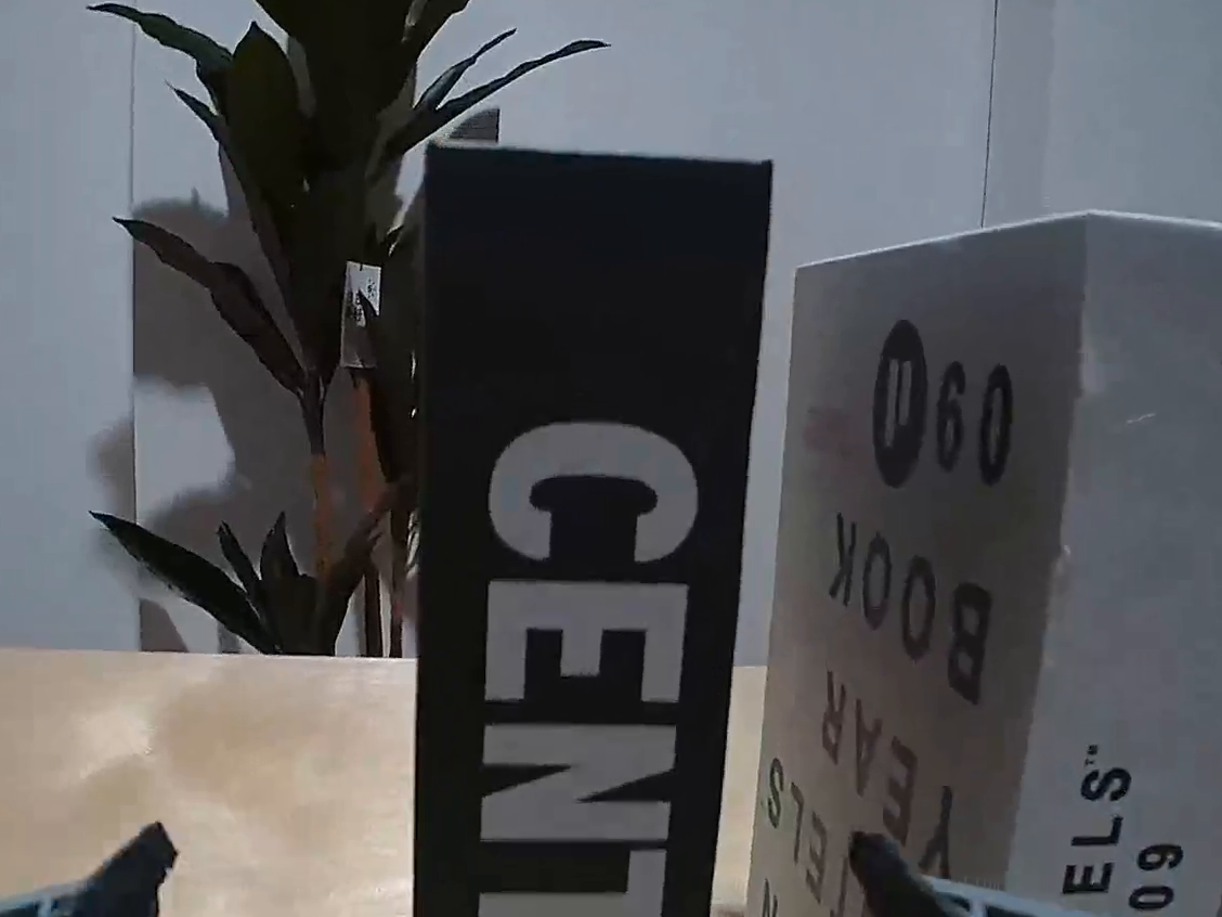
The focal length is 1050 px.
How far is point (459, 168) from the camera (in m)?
0.13
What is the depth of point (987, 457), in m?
0.19
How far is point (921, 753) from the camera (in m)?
0.21
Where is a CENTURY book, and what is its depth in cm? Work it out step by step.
Position in the image: (569, 801)
Opposite edges: (415, 774), (721, 791)
Apparent size = sqrt((721 - 415)**2 + (791 - 774)**2) = 306 px
Real size ~ 4.6 cm
Depth = focal length * real size / apparent size = 1050 * 4.6 / 306 = 15.8 cm
